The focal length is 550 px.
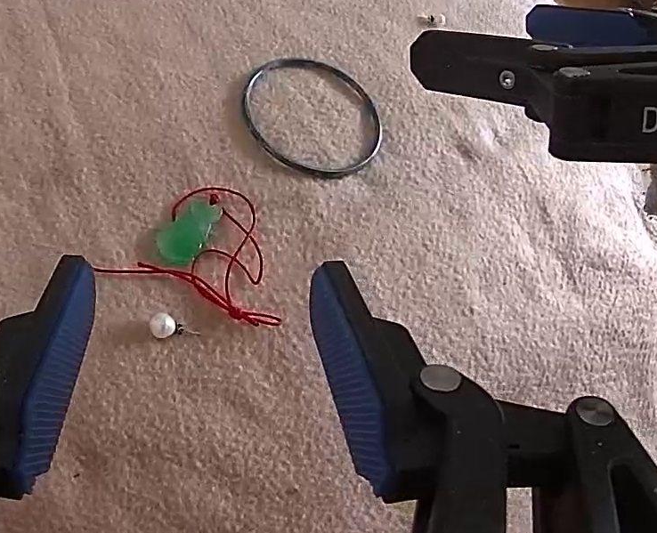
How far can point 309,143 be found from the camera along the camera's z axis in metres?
0.243

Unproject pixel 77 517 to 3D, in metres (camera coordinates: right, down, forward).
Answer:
(-0.072, 0.085, 0.150)

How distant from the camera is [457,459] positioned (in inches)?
2.85

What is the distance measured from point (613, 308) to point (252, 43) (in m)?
0.245

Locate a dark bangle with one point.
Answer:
(312, 130)

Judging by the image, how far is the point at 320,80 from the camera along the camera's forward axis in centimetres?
26.3

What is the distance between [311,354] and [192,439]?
0.174 feet

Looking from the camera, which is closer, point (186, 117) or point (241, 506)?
point (241, 506)

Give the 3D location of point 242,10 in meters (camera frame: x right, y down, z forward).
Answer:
(-0.043, -0.136, 0.267)

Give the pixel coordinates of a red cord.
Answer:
(214, 294)

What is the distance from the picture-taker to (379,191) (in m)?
0.248

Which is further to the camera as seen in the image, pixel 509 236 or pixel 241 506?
pixel 509 236

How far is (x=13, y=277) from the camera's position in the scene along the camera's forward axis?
0.169 metres

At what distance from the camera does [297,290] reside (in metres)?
0.211

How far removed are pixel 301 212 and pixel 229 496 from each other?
11.6cm

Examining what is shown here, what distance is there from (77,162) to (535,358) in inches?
8.64

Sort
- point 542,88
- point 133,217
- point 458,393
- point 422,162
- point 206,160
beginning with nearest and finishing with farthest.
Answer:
1. point 458,393
2. point 542,88
3. point 133,217
4. point 206,160
5. point 422,162

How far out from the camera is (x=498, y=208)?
0.274 metres

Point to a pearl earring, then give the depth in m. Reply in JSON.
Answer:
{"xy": [162, 326], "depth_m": 0.182}

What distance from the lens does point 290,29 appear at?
10.74 inches
